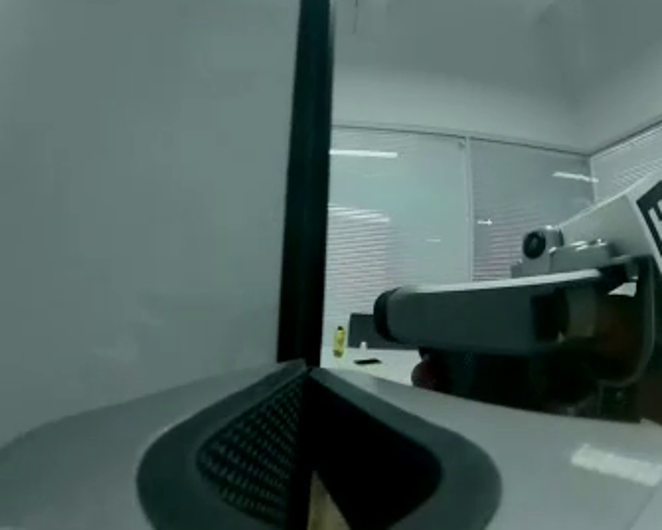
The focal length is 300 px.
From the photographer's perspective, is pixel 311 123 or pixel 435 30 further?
pixel 435 30

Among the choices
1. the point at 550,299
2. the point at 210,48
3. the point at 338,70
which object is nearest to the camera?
the point at 550,299

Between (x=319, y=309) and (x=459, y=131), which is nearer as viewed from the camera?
(x=319, y=309)

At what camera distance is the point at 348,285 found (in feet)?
7.03

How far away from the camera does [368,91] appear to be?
6.922 feet

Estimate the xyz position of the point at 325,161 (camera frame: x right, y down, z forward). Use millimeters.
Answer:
(-3, -51, 141)

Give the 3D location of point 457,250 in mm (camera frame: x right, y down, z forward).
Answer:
(952, -97, 2174)

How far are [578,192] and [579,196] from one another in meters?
0.04

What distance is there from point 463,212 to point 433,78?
45.22 inches

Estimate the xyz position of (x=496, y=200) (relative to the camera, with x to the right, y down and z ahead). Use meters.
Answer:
(1.320, -0.477, 2.178)

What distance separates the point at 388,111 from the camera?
2.12 m

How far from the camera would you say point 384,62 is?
210.7 centimetres

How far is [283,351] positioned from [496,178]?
254.0cm

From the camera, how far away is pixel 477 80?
84.12 inches

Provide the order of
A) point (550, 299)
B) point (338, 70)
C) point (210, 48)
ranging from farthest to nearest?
point (338, 70) → point (210, 48) → point (550, 299)

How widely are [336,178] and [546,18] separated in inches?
104.37

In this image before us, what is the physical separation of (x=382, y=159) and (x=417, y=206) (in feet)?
1.46

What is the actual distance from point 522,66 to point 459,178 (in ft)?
4.53

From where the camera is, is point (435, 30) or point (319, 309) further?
point (435, 30)

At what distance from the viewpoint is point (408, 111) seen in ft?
6.97

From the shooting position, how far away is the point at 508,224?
7.187 feet

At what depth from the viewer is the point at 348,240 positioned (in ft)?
7.01

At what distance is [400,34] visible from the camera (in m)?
2.10
